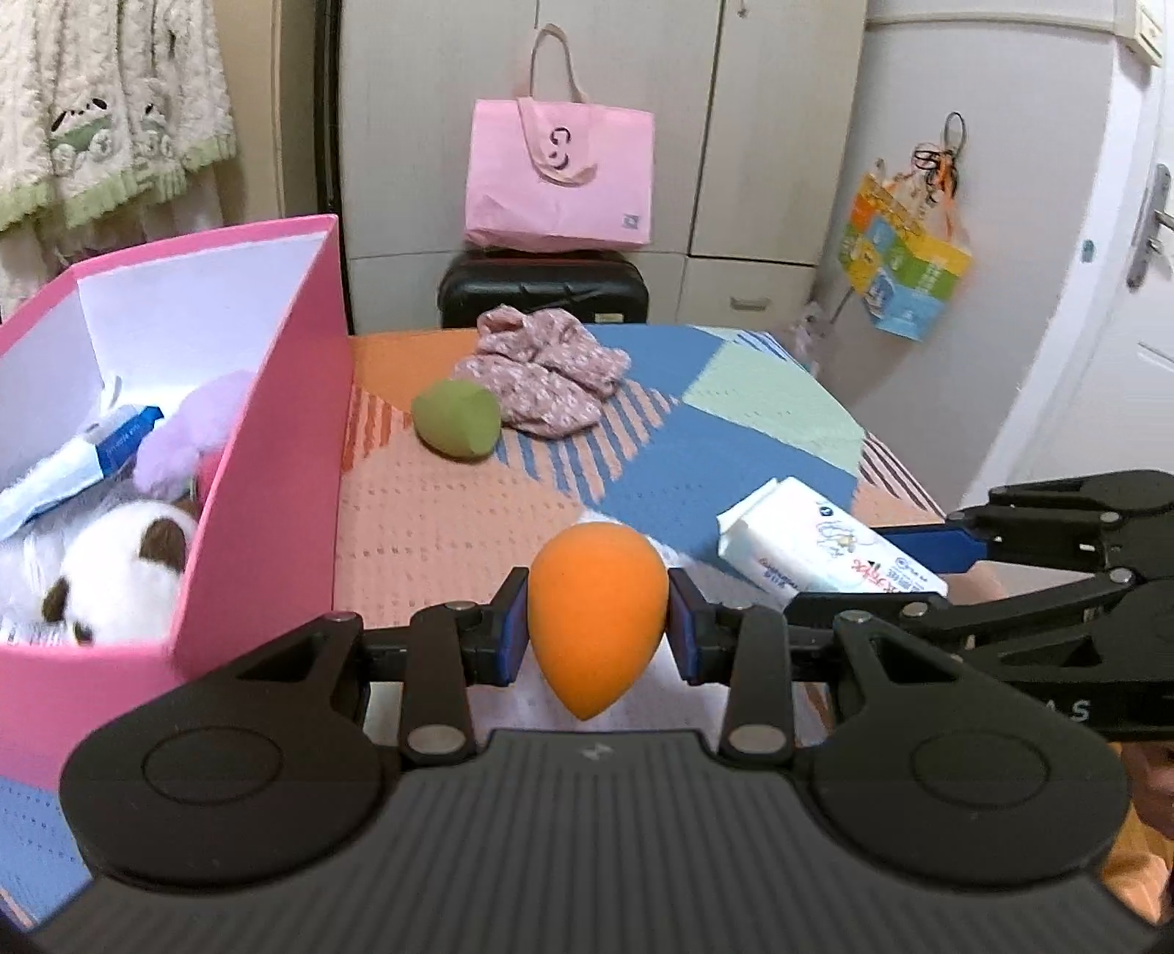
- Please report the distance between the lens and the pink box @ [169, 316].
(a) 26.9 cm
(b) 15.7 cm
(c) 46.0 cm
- a
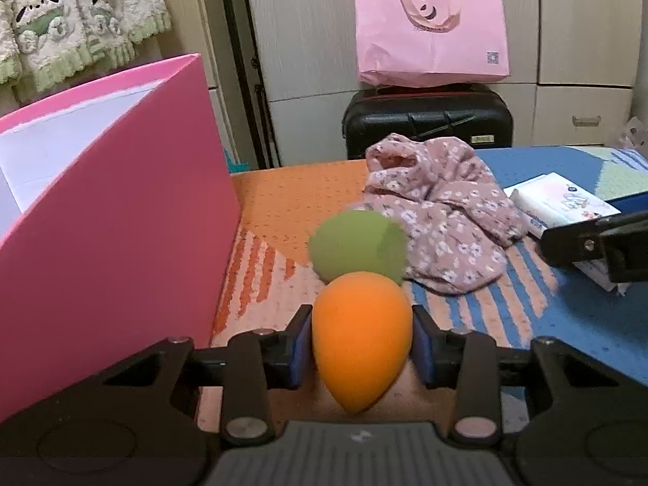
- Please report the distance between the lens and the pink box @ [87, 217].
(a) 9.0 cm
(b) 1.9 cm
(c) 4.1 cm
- a
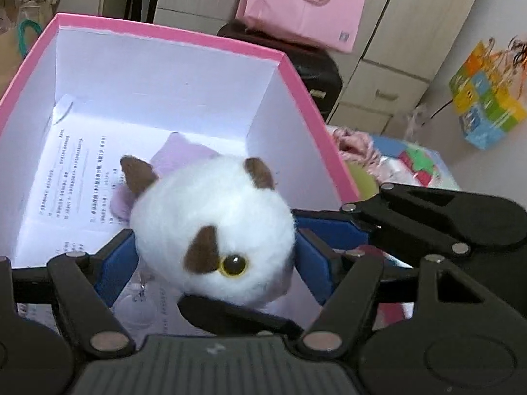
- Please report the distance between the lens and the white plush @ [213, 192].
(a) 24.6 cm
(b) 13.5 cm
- b
